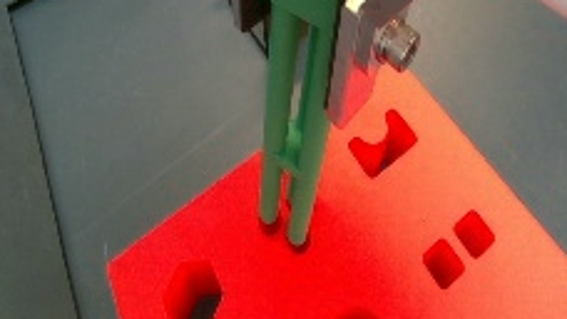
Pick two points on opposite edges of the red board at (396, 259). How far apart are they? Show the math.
Actual span ≈ 26.3 cm
Endpoints: (118, 259), (565, 259)
Span in the image = 565 − 118 = 447 px
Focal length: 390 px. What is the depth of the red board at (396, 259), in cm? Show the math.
Distance from the camera = focal length × actual span / span in the image = 390 × 26.3 / 447 = 22.9 cm
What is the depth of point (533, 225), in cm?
22.8
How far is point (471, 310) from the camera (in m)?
0.21
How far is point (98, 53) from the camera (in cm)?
39.5
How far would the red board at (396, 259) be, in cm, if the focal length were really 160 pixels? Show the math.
Distance from the camera = focal length × actual span / span in the image = 160 × 26.3 / 447 = 9.4 cm
